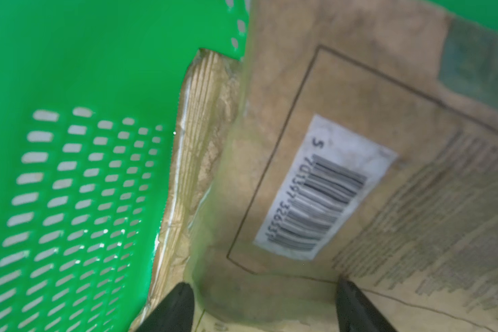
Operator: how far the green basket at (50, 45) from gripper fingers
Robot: 10.8 cm
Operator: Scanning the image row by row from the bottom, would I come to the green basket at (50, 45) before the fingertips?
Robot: no
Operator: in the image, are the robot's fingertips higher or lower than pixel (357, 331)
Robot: higher
